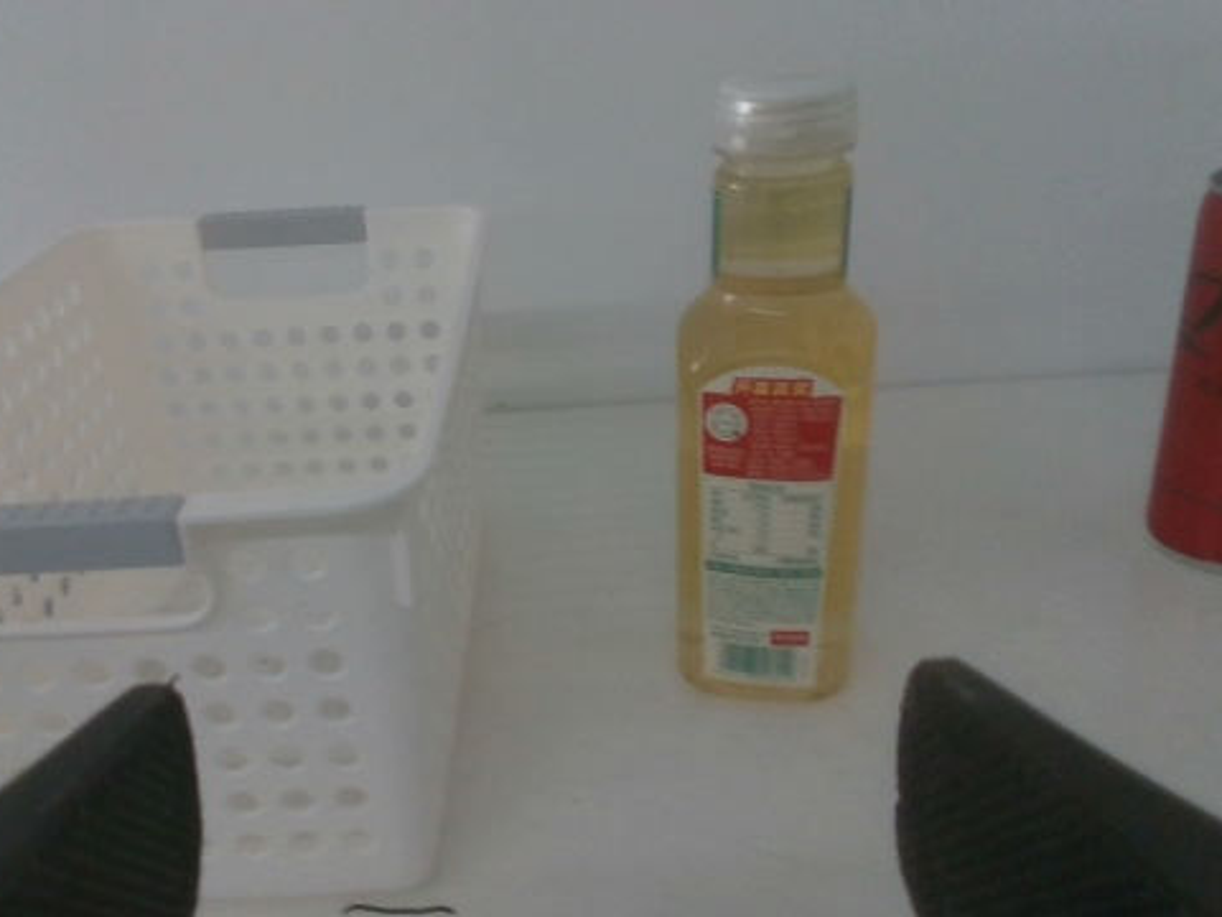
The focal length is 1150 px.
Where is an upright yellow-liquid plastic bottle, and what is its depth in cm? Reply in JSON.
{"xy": [775, 406], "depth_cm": 34.1}
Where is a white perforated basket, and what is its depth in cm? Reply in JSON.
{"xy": [80, 520], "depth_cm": 25.6}
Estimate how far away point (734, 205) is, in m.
0.33
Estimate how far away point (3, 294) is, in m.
0.42
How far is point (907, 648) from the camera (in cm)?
42.7
